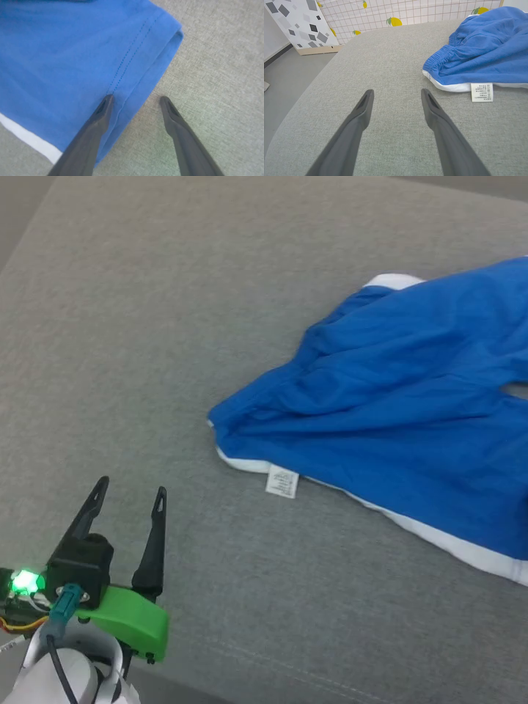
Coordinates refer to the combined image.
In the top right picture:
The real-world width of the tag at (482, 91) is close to 3 centimetres.
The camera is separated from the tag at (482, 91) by 17 centimetres.
